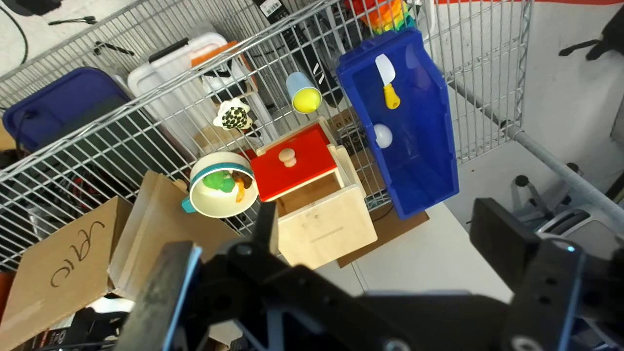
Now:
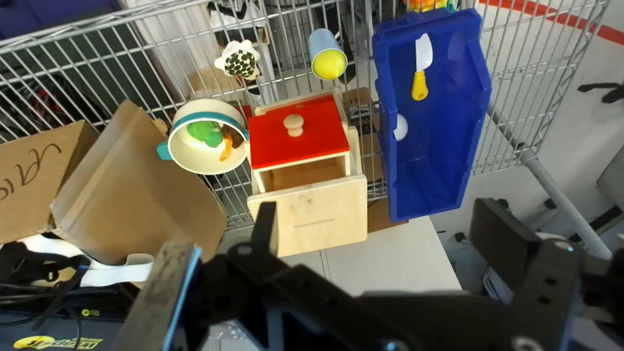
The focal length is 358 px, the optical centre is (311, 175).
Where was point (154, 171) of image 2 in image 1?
[184, 224]
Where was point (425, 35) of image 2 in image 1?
[382, 55]
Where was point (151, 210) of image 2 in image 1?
hidden
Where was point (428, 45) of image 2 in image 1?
[387, 62]
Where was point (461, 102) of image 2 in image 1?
[428, 102]
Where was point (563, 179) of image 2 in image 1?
[572, 142]
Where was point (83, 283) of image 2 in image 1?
hidden
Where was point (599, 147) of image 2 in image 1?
[600, 103]
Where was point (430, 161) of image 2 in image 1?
[422, 158]
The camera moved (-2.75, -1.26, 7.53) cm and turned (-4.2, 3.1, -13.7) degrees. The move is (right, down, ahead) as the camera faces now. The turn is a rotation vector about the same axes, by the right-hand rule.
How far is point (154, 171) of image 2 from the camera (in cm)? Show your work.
Match in image 1: (184, 224)
Lens distortion: small
Corrected for the turn = (184, 224) rotated by (4.2, -3.1, 13.7) degrees = (157, 164)
Disparity in y = 164 - 171 = -7 px, too small to triangulate
Depth by eye ≈ 58.7 cm
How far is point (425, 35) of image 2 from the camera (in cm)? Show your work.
Match in image 1: (382, 55)
Lens distortion: small
Corrected for the turn = (382, 55) rotated by (4.2, -3.1, 13.7) degrees = (394, 45)
Disparity in x = 394 - 425 = -31 px
Pixels from centre = 394 - 311 = 83 px
Depth = (focal length × move right - pixels from centre × move ahead) / disparity = (358 × (-2.75) - 83 × 7.53) / (-31) = (-984.5 - 624.99) / (-31) = -1609.49 / (-31) = 51.9 cm
